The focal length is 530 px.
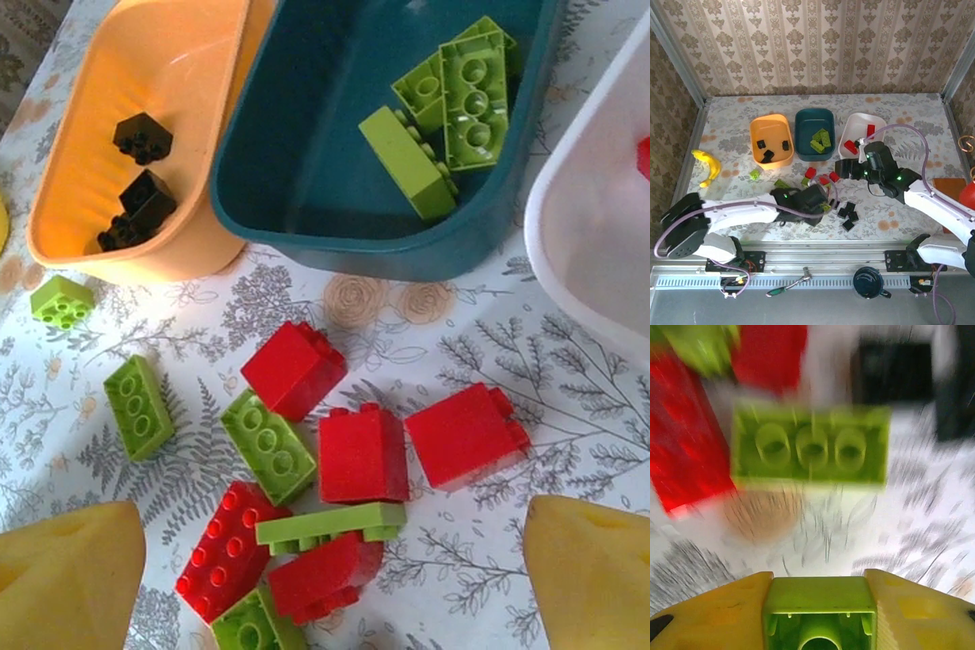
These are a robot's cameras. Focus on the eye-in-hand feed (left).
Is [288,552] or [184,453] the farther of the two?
[184,453]

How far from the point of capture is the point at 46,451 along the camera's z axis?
0.379 metres

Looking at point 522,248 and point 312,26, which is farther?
point 312,26

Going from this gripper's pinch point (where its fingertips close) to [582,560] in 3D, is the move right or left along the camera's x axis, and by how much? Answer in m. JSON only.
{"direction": "right", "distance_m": 0.035}

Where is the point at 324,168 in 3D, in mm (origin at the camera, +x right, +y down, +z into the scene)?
(0, -101, 341)

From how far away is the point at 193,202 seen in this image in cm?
29.1

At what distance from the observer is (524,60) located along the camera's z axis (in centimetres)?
29.9

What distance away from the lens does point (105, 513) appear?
84 mm

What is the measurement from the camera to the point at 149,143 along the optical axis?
1.343ft

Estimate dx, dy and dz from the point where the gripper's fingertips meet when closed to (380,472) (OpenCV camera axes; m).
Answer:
(0.022, 0.028, 0.134)

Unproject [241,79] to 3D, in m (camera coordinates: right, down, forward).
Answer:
(-0.051, -0.151, 0.323)

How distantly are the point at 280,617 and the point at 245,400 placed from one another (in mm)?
112

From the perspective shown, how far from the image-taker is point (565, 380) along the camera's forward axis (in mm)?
235

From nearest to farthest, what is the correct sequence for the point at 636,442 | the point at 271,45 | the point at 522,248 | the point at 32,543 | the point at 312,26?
the point at 32,543
the point at 636,442
the point at 522,248
the point at 271,45
the point at 312,26

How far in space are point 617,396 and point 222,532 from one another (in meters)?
0.195

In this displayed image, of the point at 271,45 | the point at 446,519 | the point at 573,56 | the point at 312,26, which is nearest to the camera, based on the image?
the point at 446,519

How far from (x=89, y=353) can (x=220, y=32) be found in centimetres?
27.7

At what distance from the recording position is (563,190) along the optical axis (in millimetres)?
208

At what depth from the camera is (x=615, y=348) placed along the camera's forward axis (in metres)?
0.179

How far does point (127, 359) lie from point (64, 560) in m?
0.297

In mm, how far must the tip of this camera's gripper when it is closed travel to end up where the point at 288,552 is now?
167

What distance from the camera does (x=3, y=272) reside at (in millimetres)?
490

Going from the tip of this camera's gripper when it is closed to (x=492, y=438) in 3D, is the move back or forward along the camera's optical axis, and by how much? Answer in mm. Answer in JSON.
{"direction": "forward", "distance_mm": 118}

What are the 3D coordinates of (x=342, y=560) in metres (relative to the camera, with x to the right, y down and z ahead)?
(0.007, 0.100, 0.223)

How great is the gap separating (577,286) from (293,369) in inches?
5.50

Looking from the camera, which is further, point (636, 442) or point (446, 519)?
point (446, 519)

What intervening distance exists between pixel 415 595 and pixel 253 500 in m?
0.088
